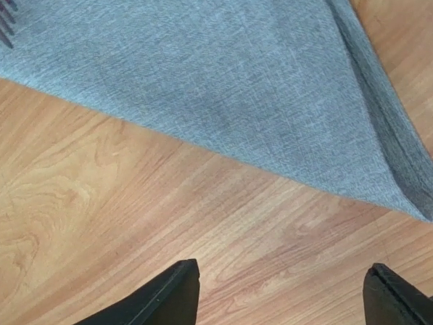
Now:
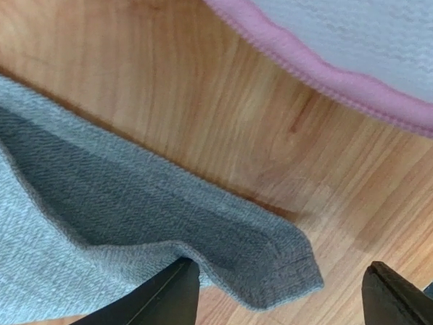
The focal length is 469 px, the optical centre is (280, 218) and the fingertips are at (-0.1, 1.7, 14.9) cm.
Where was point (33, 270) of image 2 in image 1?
[278, 132]
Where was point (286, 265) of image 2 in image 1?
out of view
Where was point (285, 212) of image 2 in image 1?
out of view
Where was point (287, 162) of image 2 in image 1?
out of view
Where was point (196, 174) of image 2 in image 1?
[412, 124]
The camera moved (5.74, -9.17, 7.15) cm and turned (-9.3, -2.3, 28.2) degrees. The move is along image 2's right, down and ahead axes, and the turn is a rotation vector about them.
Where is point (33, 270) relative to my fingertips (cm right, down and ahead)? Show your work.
Same point in image 1: (278, 132)
Lens distortion: small
Without the rotation = (278, 132) rotated by (9.3, 2.3, -28.2) degrees = (235, 61)
Parallax in y = 61 - 270 = -209 px
Pixels from centre = 61 - 218 = -157 px
Depth = (focal length × move down - pixels from centre × move ahead) / parallax = (469 × (-9.17) - (-157) × 7.15) / (-209) = (-4300.73 - (-1122.55)) / (-209) = -3178.18 / (-209) = 15.2 cm
Right of the camera = (x - centre x) × depth / focal length = (33 - 280) × 15.2 / 469 = -8.0 cm
Down from the camera = (y - centre y) × depth / focal length = (270 - 218) × 15.2 / 469 = 1.7 cm
Offset = (right, down, depth) - fingertips = (-8.0, 1.7, 15.2) - (-0.1, 1.7, 14.9) = (-7.9, 0.0, 0.3) cm
Would closing now pinch that exact spot? no
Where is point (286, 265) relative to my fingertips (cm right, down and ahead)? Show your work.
Same point in image 1: out of view, so can't triangulate
Estimated depth ≈ 15.0 cm
Right of the camera = (x - centre x) × depth / focal length = (286 - 280) × 15.0 / 469 = 0.2 cm
Down from the camera = (y - centre y) × depth / focal length = (265 - 218) × 15.0 / 469 = 1.5 cm
Offset = (right, down, depth) - fingertips = (0.2, 1.5, 15.0) - (-0.1, 1.7, 14.9) = (0.3, -0.2, 0.1) cm
Would closing now pinch that exact spot? yes
